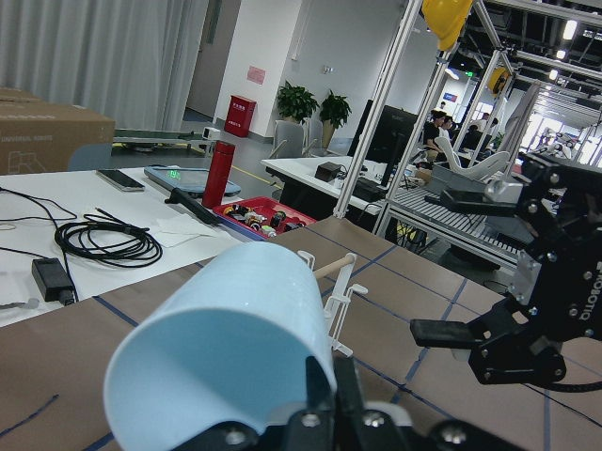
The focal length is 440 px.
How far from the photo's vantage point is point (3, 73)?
3131 mm

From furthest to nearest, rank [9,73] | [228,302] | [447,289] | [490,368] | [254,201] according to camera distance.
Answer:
1. [9,73]
2. [254,201]
3. [447,289]
4. [490,368]
5. [228,302]

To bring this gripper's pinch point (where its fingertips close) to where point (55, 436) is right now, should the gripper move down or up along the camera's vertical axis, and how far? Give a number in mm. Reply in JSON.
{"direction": "down", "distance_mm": 170}

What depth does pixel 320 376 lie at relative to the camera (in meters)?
0.14

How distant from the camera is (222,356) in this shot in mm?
174

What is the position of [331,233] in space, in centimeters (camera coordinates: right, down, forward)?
(8.7, 1.9, 134.4)

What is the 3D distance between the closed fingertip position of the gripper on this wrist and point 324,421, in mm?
48

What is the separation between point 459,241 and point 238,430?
1.87m

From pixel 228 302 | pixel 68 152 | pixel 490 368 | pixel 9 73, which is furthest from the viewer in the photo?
pixel 9 73

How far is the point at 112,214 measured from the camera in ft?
3.85

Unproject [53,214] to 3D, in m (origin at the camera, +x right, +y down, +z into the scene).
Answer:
(-0.617, -0.031, 1.075)

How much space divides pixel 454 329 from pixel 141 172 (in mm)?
1427

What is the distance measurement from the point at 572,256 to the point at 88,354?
1.914 ft

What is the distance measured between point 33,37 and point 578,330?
392.5 cm

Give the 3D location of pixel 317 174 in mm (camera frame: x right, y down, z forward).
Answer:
(73, -278, 2275)

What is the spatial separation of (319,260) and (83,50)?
340.2 cm

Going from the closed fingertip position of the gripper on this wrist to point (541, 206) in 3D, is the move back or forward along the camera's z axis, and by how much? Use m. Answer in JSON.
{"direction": "forward", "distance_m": 0.096}

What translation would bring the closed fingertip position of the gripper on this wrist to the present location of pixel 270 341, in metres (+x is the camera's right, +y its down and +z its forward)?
(-0.026, -0.010, 0.019)

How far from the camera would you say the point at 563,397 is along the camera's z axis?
87.6 centimetres

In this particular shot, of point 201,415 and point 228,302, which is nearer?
point 228,302

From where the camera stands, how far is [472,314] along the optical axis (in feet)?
3.65

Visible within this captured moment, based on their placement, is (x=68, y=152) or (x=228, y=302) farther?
(x=68, y=152)

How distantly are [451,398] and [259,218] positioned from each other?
81.3 centimetres

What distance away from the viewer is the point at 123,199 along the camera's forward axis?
4.223 feet

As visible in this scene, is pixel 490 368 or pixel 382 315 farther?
pixel 382 315

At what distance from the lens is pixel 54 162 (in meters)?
2.84

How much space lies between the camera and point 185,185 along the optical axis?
1.47 m
